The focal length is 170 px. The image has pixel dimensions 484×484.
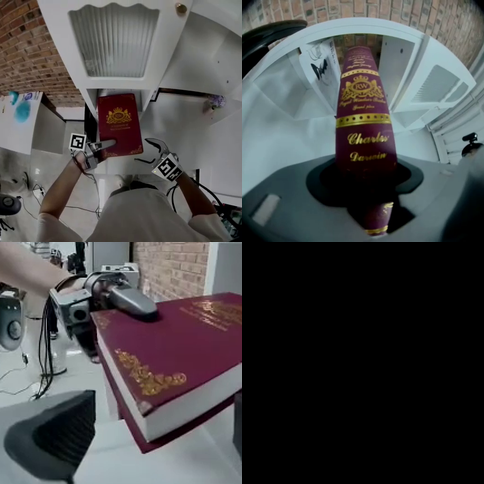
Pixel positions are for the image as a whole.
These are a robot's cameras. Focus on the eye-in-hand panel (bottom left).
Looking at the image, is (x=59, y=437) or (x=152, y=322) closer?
(x=59, y=437)

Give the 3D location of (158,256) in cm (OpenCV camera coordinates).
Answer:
(28.7, -86.5, 118.4)

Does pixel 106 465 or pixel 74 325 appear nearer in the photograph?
pixel 74 325

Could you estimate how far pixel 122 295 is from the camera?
0.185m

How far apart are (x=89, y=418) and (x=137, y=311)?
0.375 ft

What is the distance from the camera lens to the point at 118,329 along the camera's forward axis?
0.495ft

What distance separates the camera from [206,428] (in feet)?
1.482

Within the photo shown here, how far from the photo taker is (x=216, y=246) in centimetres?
24.7

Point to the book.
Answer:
(192, 345)

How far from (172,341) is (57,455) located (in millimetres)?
101

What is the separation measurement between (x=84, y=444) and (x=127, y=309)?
0.136 m

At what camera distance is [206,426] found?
45.9 cm

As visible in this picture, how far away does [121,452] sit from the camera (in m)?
0.440

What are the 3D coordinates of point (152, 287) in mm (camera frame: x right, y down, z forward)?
(274, -696, 1439)

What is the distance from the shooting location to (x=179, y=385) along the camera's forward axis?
92 mm

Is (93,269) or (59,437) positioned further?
(93,269)

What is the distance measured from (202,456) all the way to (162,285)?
3.941 feet

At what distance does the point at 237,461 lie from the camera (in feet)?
1.173
